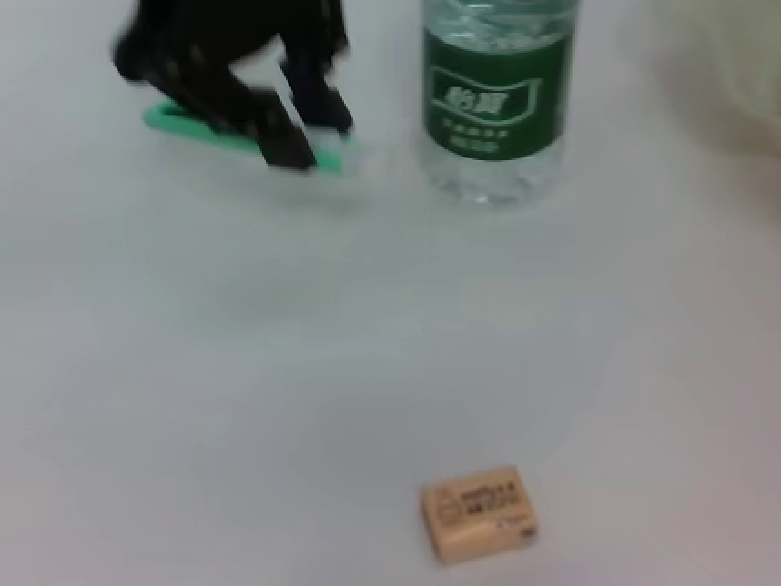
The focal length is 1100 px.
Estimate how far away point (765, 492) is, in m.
0.356
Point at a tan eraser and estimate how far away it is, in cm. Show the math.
Pixel: (481, 517)
Edge pixels: (426, 528), (531, 502)
Size in the image = sqrt((531 - 426)^2 + (528 - 502)^2) = 108 px
True size: about 3.4 cm
Depth = focal length * true size / size in the image = 1100 * 3.4 / 108 = 34.6 cm
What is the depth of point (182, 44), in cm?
35.4
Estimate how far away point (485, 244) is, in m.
0.446
